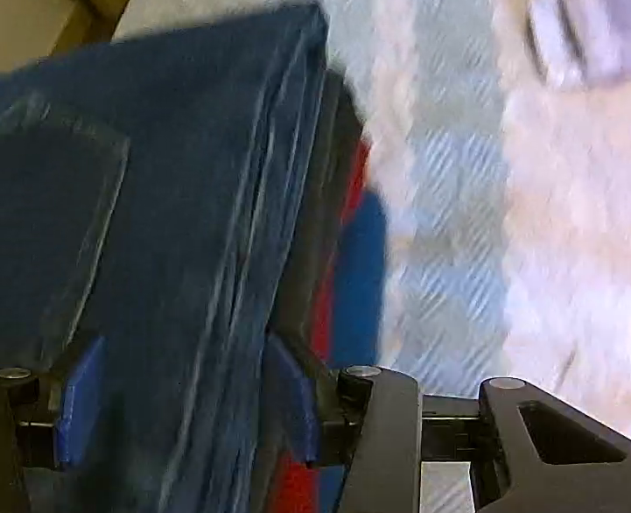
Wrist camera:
1. Determine whether pixel (457, 427) is located at a distance greater than 2.3 inches from the camera.
a) No
b) Yes
b
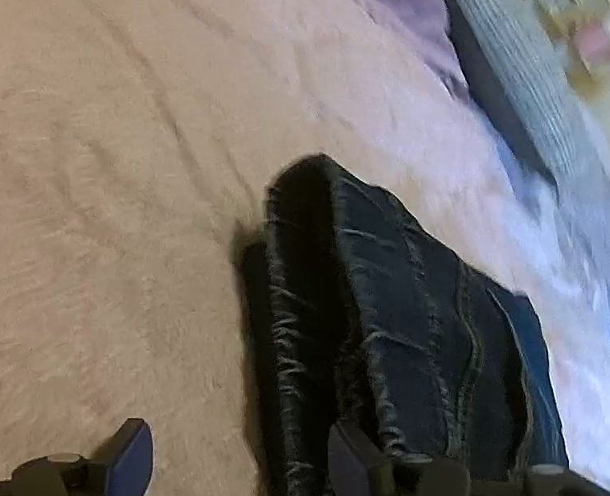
2. Determine whether pixel (266, 464) is located at a distance greater than 20 inches from the camera.
a) No
b) Yes
a
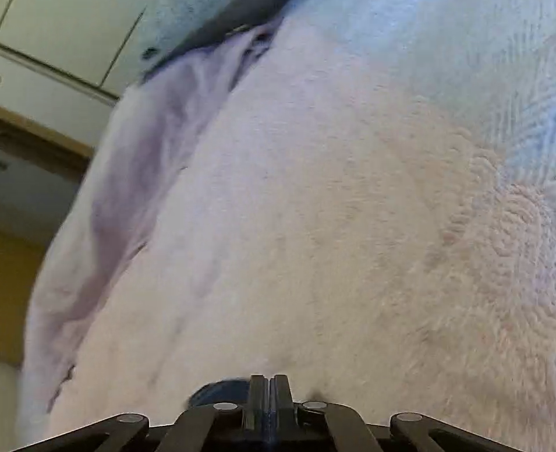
3. Determine whether pixel (346, 140) is located at a distance greater than 4 inches from the camera.
a) No
b) Yes
b
